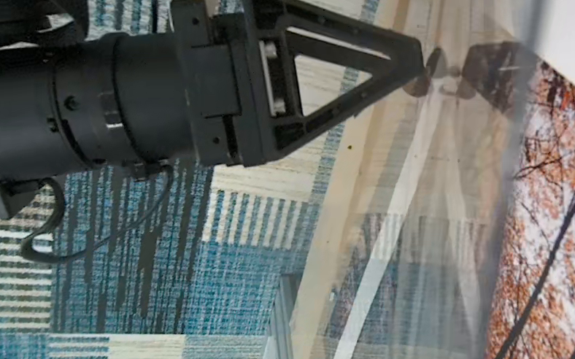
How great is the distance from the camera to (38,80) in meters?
0.251

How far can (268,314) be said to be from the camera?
27.59 inches

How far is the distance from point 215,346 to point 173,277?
0.414 ft

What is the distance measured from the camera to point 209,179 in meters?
0.591

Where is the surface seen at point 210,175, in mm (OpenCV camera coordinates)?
(-76, -4, 589)

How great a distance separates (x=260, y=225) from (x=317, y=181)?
0.284 feet

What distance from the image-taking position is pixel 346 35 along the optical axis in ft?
0.733

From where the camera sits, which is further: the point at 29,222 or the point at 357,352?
the point at 29,222

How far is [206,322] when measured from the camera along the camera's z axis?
2.272 feet

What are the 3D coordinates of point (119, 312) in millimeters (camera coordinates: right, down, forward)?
(-189, 150, 668)

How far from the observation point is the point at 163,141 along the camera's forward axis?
0.251 meters

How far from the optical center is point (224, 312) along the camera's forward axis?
689mm

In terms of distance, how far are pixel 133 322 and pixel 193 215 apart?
0.532ft

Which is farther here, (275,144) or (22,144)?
(22,144)

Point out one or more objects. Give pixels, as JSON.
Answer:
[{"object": "clear sheet", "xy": [488, 76]}]

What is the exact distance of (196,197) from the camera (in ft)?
1.969

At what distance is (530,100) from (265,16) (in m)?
0.115

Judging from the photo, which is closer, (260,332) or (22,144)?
(22,144)
